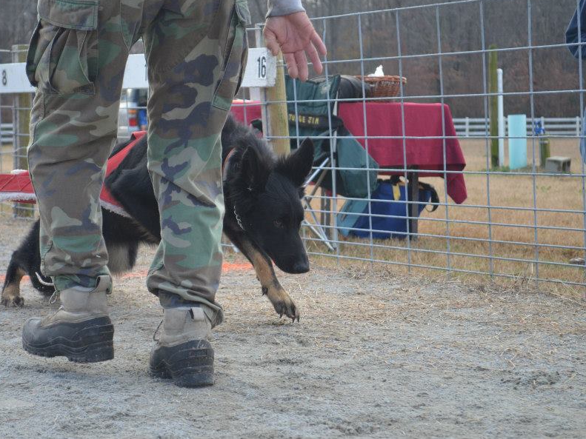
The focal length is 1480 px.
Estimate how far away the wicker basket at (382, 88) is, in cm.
1028.9
